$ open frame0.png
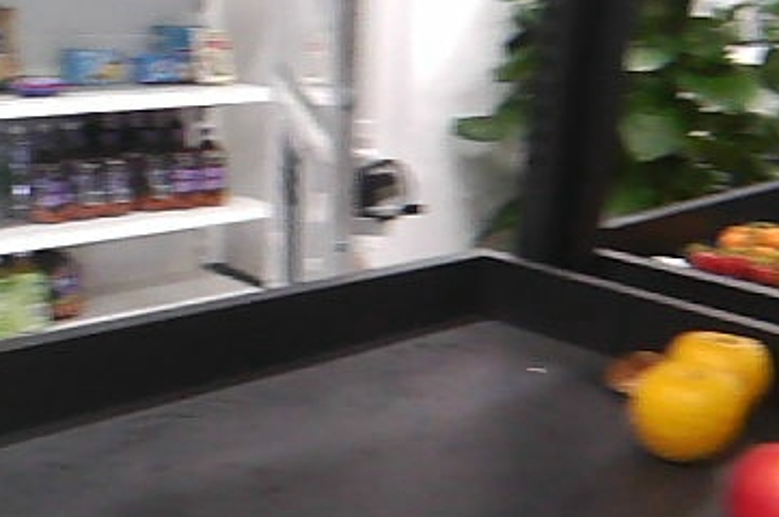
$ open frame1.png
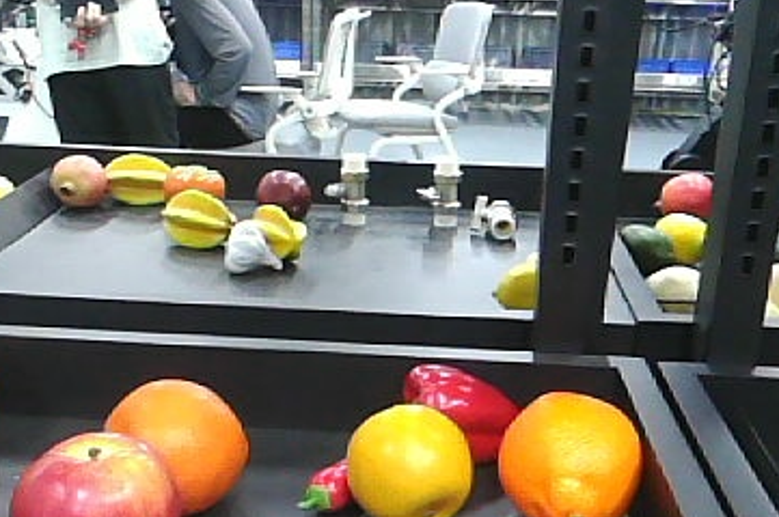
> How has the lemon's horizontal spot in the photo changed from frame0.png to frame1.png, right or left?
left
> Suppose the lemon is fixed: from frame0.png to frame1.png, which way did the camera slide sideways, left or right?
right
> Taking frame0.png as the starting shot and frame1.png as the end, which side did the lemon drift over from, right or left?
right
